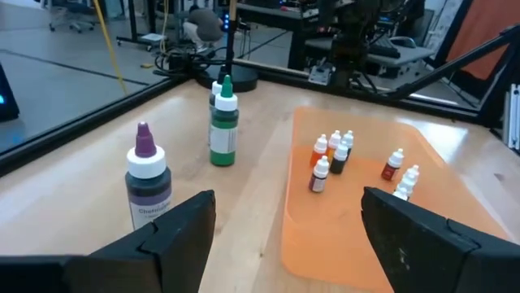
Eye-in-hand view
Measured from the gripper's fingertips, the closer of the green bottle at (x=223, y=126) and the orange tray at (x=325, y=236) is the orange tray.
The way the purple bottle at (x=149, y=183) must go, vertically in the frame, to land at the orange tray at (x=325, y=236) is down.
Horizontal move in the image needed to bring the purple bottle at (x=149, y=183) to the orange tray at (x=325, y=236): right.
